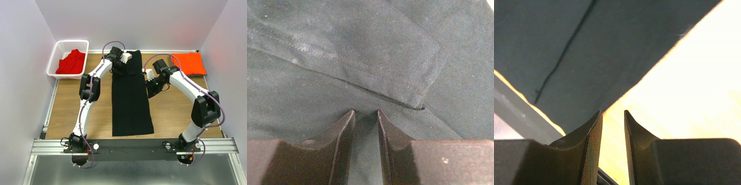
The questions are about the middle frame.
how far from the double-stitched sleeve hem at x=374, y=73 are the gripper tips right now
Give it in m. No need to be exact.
0.04m.
